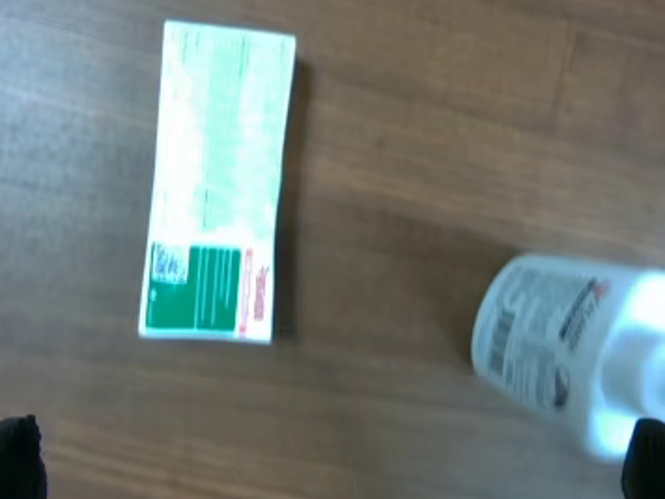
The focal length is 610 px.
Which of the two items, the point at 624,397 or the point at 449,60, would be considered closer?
the point at 624,397

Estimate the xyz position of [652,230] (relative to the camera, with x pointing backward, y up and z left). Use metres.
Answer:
(-0.285, 0.009, -0.152)

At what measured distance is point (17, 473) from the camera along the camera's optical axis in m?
0.090

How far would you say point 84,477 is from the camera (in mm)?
259

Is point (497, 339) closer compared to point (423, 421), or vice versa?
point (497, 339)

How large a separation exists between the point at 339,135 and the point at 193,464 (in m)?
0.156

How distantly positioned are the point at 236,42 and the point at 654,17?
0.646 feet

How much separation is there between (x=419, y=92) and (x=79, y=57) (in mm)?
145

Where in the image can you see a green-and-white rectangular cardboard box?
(221, 180)

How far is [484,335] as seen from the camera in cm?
26.1

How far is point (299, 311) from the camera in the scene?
26.6 centimetres

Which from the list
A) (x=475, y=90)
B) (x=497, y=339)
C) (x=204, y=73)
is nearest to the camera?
(x=204, y=73)

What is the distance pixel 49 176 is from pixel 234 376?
0.374ft

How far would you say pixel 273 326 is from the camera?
0.265 metres

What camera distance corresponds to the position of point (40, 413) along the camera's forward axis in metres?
0.255

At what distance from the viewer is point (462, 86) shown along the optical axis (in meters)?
0.270

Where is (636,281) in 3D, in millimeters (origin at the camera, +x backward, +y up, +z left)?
(-188, -10, -95)

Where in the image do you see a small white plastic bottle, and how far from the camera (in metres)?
(581, 356), 0.191 metres

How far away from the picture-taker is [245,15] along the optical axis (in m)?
0.257
